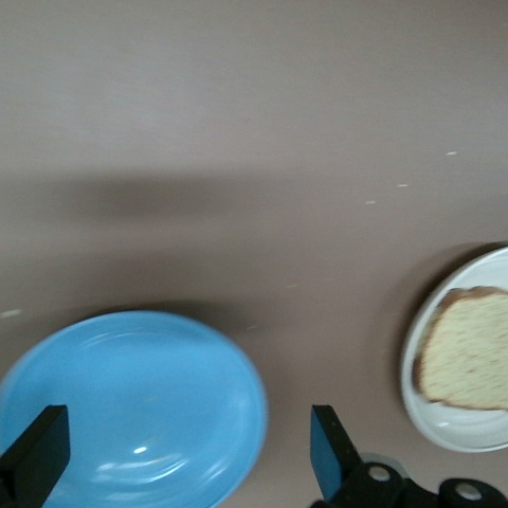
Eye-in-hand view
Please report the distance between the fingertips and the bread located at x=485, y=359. approx 328 millimetres
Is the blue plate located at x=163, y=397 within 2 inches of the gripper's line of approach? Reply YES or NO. NO.
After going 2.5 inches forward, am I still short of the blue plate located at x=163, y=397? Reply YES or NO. YES.
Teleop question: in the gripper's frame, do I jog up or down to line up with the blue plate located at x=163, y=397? Down.
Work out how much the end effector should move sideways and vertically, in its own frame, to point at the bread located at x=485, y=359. Right: 254 millimetres, down: 47 millimetres.
